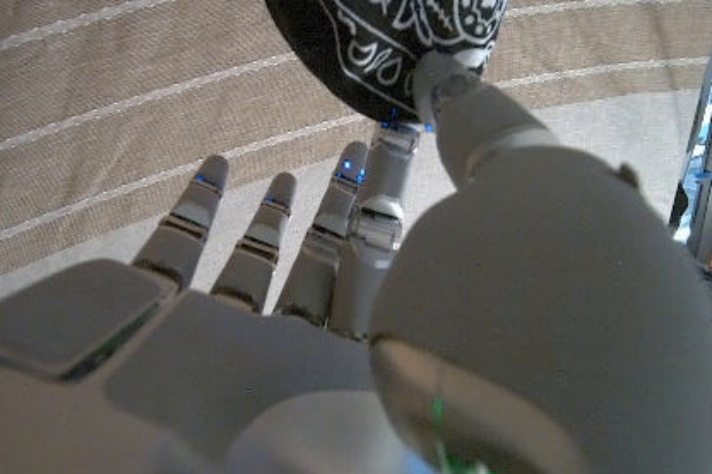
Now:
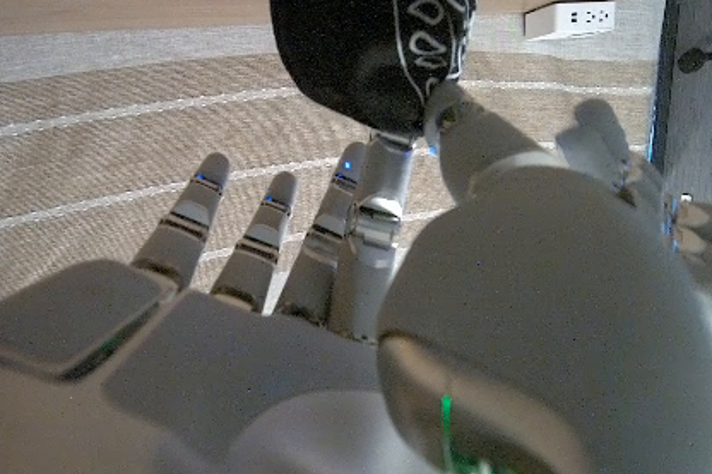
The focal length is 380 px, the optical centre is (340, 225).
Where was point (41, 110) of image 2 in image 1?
[84, 3]
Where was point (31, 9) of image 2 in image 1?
out of view
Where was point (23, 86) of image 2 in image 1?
out of view
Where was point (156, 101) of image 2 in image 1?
out of view
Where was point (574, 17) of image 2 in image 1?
out of view
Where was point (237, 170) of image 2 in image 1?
[276, 54]
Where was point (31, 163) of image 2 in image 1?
[84, 60]
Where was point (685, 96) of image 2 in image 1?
out of view
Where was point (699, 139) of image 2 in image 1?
out of view
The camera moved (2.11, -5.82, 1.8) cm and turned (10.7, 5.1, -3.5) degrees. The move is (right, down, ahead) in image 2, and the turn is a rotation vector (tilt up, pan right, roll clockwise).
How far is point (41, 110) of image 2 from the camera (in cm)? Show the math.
In image 1: (84, 3)
Lens distortion: small, but non-square pixels can throw off triangulation
Depth ~ 50.0 cm
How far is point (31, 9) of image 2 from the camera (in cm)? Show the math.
In image 1: out of view, so can't triangulate
Depth ~ 40.0 cm
